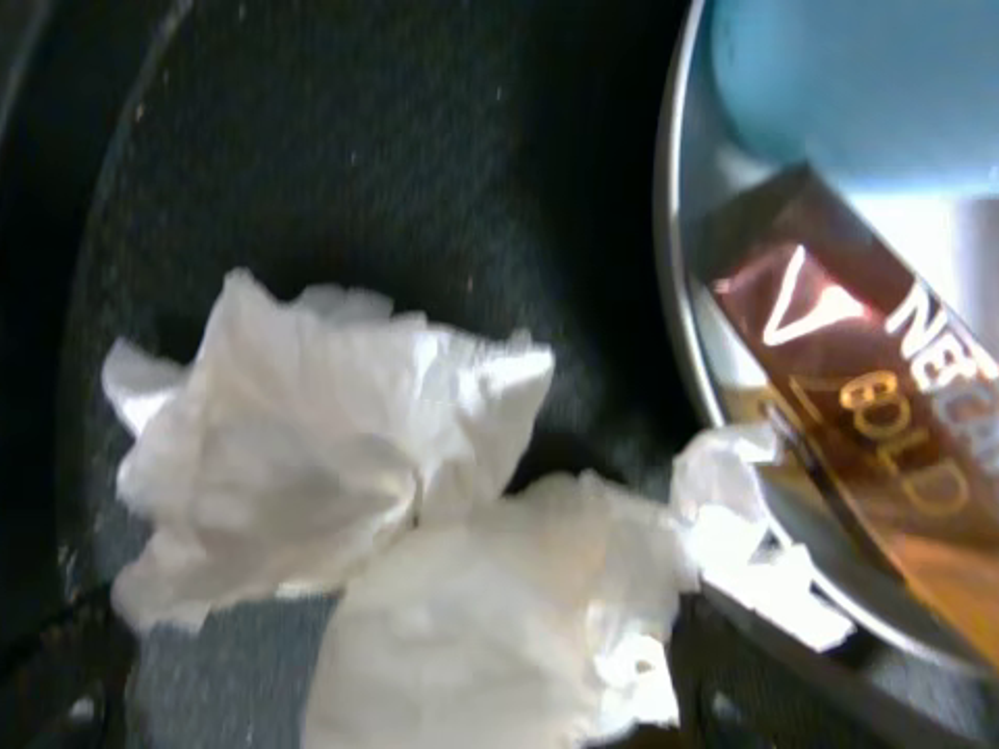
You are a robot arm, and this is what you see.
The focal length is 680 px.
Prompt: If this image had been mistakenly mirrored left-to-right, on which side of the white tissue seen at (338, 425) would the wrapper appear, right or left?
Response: Left.

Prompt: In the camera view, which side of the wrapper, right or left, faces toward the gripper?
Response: Left.

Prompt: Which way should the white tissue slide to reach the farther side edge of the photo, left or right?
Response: Right.

